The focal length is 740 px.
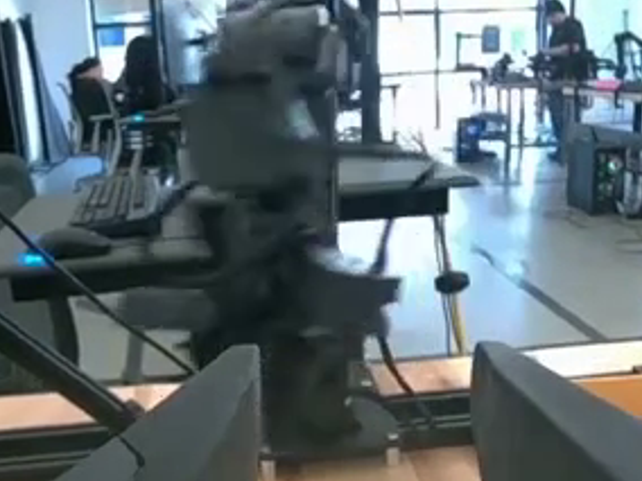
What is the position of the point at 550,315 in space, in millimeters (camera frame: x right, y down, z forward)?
(1004, 327, 3219)

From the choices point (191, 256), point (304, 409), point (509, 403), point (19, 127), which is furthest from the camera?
point (19, 127)

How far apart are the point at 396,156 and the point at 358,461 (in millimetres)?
833

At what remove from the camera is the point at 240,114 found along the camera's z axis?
0.386 m

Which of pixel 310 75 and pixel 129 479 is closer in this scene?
pixel 129 479

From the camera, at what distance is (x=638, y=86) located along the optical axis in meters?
4.478

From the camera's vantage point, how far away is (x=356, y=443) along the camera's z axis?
614 mm

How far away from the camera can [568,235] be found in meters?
4.415

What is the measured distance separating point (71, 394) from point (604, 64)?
478.0cm

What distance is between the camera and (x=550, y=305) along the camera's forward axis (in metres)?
3.335

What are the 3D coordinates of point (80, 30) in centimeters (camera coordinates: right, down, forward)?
(-155.3, -135.4, 465.2)

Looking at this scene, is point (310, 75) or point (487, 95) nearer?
point (310, 75)

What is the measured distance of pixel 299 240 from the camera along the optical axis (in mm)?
438

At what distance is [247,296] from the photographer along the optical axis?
43.9cm

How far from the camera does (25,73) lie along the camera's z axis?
15.205 feet

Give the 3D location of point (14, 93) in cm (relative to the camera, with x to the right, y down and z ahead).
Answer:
(-195.8, -93.8, 459.4)

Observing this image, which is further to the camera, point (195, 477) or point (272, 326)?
point (272, 326)

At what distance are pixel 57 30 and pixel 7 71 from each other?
40.9 cm

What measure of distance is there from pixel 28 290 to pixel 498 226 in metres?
3.953

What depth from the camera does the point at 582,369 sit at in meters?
0.788

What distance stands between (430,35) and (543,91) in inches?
32.92

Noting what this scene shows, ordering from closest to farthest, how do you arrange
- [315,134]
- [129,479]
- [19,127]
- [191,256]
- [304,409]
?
1. [129,479]
2. [315,134]
3. [304,409]
4. [191,256]
5. [19,127]

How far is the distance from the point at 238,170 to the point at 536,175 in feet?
15.896
